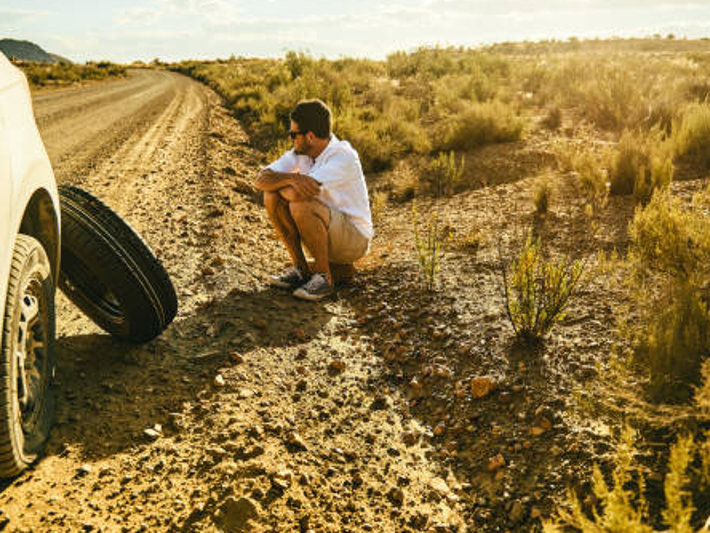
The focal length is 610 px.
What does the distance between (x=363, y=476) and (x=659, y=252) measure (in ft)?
7.17

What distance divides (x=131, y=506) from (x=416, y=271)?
3.21 metres

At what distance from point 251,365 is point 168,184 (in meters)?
4.36

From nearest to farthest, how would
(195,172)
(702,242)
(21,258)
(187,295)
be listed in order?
(21,258), (702,242), (187,295), (195,172)

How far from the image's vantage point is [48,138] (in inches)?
396

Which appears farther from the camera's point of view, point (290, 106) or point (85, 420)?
point (290, 106)

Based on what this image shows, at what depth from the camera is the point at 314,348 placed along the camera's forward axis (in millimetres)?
3968

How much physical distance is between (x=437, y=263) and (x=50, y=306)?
2.99 meters

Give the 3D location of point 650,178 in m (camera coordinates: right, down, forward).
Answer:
(2.84, -0.85, 6.11)

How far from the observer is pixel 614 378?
3.09m

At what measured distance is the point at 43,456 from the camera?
2.52 meters

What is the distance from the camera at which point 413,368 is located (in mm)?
3789

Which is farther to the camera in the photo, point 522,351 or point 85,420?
point 522,351

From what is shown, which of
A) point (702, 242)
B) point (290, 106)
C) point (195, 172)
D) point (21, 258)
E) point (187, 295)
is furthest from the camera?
point (290, 106)

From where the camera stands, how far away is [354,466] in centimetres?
285

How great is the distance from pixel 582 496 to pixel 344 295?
272 centimetres

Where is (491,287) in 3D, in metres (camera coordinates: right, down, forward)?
(1.00, 0.15, 4.56)

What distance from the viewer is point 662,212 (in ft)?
12.3

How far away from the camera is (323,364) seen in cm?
377

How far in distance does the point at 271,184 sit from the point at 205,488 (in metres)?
2.66

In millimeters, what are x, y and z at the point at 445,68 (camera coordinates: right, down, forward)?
(2719, -6038, 18676)

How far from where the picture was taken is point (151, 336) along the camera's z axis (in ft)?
11.2
